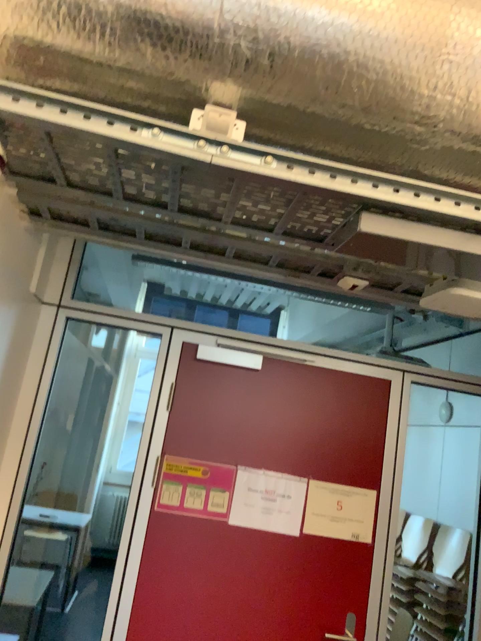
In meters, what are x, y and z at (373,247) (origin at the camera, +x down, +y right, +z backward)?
(-0.16, 0.33, -1.32)

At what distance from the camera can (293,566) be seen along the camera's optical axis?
2164 millimetres

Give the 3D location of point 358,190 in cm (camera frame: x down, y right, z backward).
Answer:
(-27, 26, -119)

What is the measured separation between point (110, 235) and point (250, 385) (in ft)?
2.90

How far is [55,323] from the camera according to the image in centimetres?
217

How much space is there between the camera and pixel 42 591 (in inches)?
116

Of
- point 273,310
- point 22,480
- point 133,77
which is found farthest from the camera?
point 273,310

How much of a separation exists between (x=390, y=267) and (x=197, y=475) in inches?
46.2

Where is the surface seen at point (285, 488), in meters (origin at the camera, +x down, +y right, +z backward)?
(0.72, 0.19, -2.21)

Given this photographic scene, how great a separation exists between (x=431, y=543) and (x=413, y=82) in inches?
164

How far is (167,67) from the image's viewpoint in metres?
1.17

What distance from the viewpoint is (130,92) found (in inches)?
50.1

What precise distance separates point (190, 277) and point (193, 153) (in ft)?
7.61

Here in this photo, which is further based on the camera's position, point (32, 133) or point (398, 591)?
point (398, 591)

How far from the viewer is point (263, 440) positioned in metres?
2.24

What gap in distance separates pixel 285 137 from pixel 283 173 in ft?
0.51

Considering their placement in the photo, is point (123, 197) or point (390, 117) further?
point (123, 197)

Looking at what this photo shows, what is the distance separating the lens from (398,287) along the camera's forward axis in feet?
5.73

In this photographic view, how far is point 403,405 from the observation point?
237 cm

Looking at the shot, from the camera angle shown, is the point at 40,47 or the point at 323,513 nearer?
the point at 40,47

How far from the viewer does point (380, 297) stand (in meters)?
1.85

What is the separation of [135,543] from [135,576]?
0.39ft

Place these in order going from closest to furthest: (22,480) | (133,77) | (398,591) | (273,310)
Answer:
1. (133,77)
2. (22,480)
3. (273,310)
4. (398,591)
